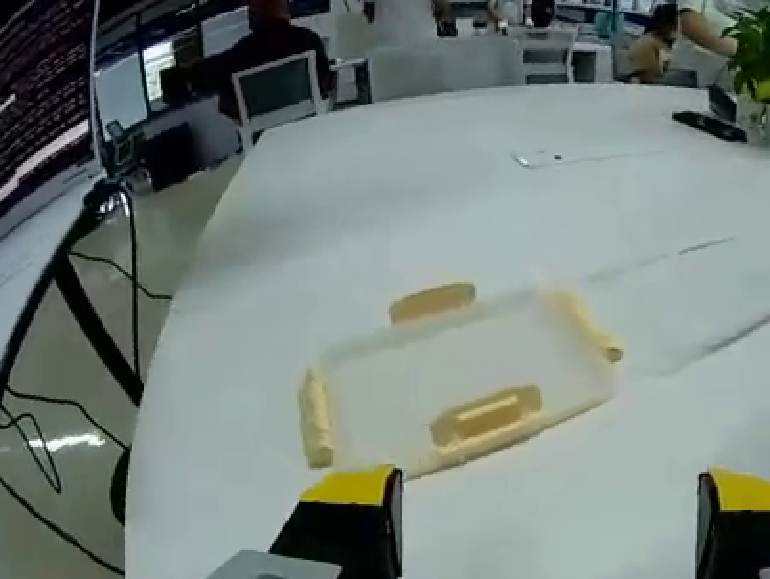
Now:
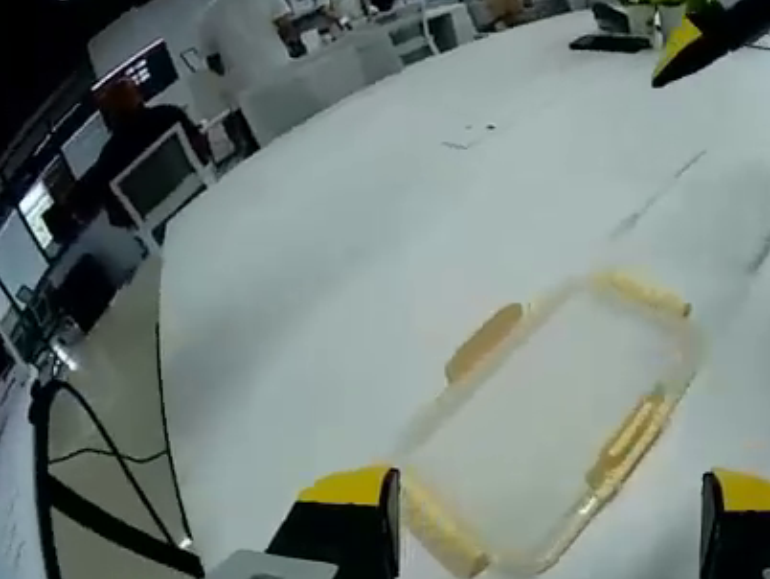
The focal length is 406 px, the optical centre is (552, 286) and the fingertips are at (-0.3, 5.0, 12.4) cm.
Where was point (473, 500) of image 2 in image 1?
[353, 416]
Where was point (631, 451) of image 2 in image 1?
[485, 432]
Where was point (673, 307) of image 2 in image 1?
[599, 344]
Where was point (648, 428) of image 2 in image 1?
[512, 422]
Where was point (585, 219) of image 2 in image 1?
[580, 253]
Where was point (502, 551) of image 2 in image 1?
[353, 462]
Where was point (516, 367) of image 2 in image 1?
[446, 341]
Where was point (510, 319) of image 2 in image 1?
[461, 296]
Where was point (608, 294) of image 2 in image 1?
[554, 313]
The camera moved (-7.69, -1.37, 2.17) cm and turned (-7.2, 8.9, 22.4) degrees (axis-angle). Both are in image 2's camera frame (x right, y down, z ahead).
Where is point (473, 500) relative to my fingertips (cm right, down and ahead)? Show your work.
Match in image 1: (353, 416)
Lens distortion: too large to triangulate
Depth by eye ≈ 18.8 cm
Right of the camera ≈ -4.1 cm
Down from the camera ≈ 11.1 cm
From the fingertips = (right, down, depth) - fingertips = (-4.1, 11.1, 18.8) - (-0.3, 5.0, 12.4) = (-3.8, 6.1, 6.4) cm
Would the fingertips close on that exact spot? no
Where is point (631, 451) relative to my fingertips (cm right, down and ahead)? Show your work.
Match in image 1: (485, 432)
Lens distortion: small
With the camera's turn undone = (485, 432) rotated by (7.2, -8.9, -22.4) degrees = (475, 407)
Shift in x = 475 - 631 = -156 px
Pixels from centre = 475 - 552 = -77 px
Depth = (focal length · move right - pixels from centre · move ahead) / shift = (406 · (-7.69) - (-77) · 2.17) / (-156) = (-3122.14 - (-167.09)) / (-156) = -2955.05 / (-156) = 18.9 cm
Right of the camera ≈ 3.9 cm
Down from the camera ≈ 8.2 cm
From the fingertips = (right, down, depth) - fingertips = (3.9, 8.2, 18.9) - (-0.3, 5.0, 12.4) = (4.2, 3.2, 6.5) cm
Would the fingertips close on that exact spot? no
